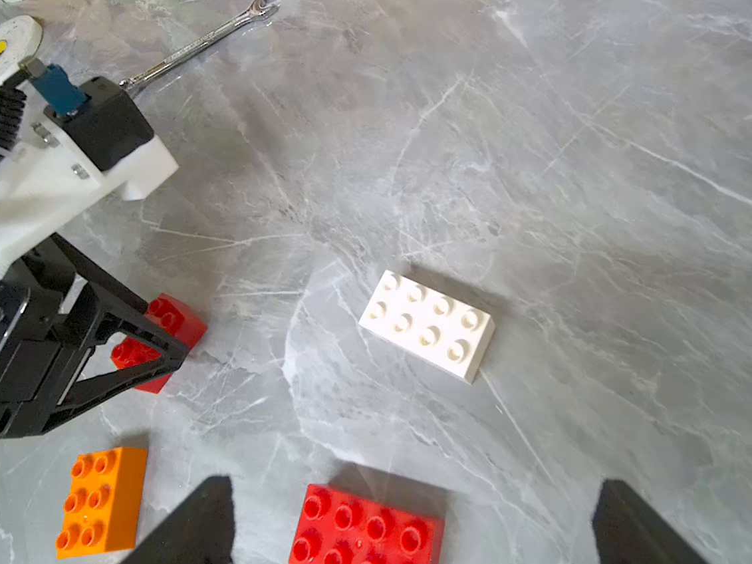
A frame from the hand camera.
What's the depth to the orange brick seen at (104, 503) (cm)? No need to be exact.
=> 24 cm.
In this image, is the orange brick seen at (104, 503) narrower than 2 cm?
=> nope
